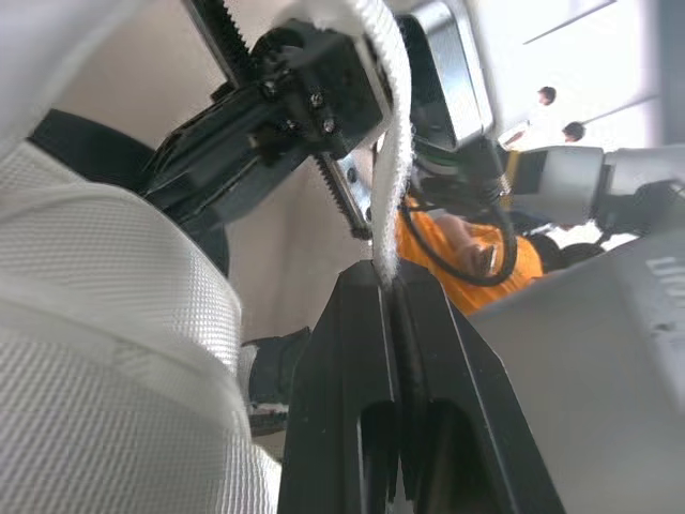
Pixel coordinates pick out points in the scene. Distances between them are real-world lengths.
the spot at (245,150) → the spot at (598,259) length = 25.4 cm.
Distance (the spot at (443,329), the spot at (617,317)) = 23.8 cm.
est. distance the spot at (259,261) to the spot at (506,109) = 13.8 cm.
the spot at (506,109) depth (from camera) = 11.9 cm.
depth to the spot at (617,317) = 25.1 cm.
